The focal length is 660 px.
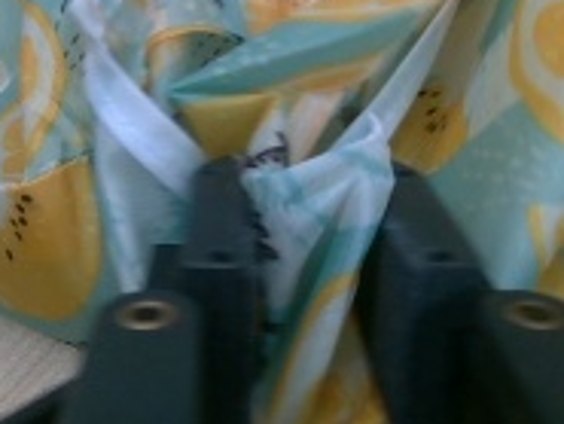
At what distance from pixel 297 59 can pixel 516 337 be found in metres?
0.05

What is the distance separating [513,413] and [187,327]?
0.03 m

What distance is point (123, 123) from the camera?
0.316 ft

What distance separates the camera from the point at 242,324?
0.08 meters

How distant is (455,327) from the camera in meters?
0.08

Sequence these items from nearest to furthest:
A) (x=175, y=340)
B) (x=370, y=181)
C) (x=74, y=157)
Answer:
1. (x=175, y=340)
2. (x=370, y=181)
3. (x=74, y=157)

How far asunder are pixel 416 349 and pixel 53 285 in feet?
0.19

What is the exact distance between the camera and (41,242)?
107mm

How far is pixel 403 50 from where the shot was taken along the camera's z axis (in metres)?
0.10

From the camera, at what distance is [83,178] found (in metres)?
0.10

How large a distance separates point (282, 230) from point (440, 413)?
3.0cm

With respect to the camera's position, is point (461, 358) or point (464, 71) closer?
point (461, 358)

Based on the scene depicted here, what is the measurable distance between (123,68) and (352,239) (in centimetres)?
4.9

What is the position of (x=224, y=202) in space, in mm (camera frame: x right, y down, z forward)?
(-8, -1, 89)

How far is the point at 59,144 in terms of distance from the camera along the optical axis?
115 mm

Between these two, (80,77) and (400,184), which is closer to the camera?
(400,184)

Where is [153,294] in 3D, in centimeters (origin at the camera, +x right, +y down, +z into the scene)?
(-1.4, 0.9, 7.4)

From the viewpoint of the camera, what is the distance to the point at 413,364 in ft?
0.26

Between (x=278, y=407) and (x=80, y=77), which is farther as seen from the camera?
(x=80, y=77)

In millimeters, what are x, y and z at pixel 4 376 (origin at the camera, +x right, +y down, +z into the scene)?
(-55, 33, 129)

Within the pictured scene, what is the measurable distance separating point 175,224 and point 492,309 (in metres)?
0.05

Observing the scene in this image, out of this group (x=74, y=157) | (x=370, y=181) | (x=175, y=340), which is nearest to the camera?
(x=175, y=340)

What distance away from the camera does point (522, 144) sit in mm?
102
